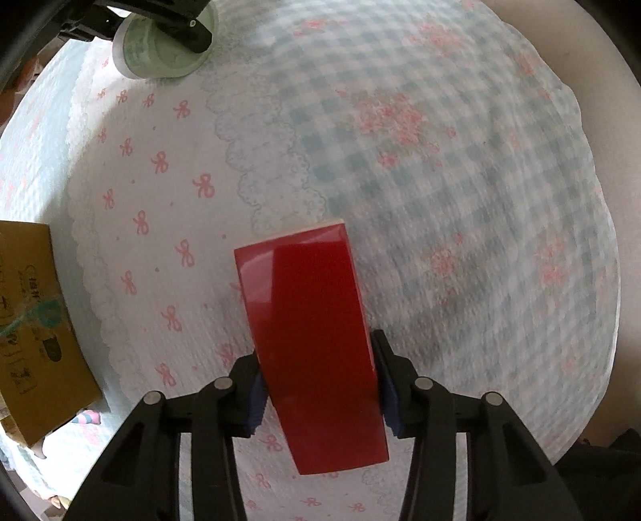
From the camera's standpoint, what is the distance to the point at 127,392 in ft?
0.386

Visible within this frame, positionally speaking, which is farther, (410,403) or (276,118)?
(276,118)

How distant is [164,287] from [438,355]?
15.0 centimetres

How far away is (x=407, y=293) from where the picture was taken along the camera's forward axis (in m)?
0.113

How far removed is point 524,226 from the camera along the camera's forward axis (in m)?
0.111

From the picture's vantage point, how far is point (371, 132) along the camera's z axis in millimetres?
111

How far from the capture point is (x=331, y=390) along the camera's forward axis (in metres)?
0.079

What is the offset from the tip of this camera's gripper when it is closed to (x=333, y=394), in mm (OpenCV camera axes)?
(4, 6, -50)

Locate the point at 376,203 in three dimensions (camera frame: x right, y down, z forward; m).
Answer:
(0.027, -0.033, 0.112)

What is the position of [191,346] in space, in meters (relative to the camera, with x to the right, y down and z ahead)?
(-0.070, 0.039, 0.116)

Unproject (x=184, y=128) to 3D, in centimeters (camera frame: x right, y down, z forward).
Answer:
(-7.9, -8.4, 10.9)

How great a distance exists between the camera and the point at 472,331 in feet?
0.371

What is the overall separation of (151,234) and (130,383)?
102 millimetres

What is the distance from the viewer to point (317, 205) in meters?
0.113

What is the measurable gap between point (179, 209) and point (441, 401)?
5.63 inches

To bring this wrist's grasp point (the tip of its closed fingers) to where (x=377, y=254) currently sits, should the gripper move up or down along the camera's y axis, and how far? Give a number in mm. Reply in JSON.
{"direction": "up", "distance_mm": 45}

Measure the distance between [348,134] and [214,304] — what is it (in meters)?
0.109

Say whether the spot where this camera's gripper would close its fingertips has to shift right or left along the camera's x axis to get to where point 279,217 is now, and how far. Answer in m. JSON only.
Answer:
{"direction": "left", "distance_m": 0.020}

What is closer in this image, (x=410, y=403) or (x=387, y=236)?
(x=410, y=403)

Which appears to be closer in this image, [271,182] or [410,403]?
[410,403]

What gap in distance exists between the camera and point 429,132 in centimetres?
11.0

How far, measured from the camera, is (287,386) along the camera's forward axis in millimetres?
79

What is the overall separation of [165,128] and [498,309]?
222 millimetres

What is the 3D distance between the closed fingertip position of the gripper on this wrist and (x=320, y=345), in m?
0.052

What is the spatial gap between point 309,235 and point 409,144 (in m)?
0.081
